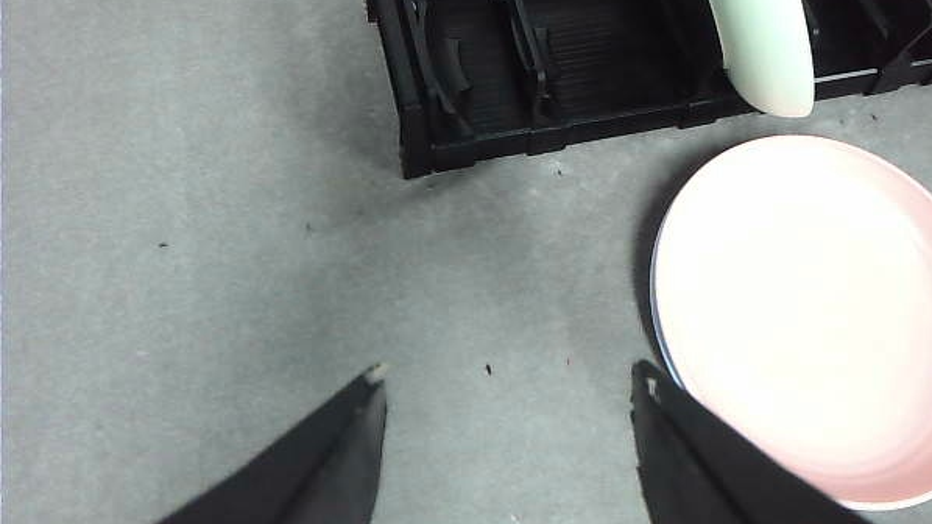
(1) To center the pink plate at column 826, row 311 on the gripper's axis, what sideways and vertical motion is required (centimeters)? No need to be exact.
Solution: The sideways and vertical offset from the gripper's axis to the pink plate at column 826, row 311 is 18 cm right and 12 cm down.
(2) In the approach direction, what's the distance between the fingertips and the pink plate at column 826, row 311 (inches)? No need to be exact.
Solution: The forward distance from the fingertips along the gripper's axis to the pink plate at column 826, row 311 is 10 in.
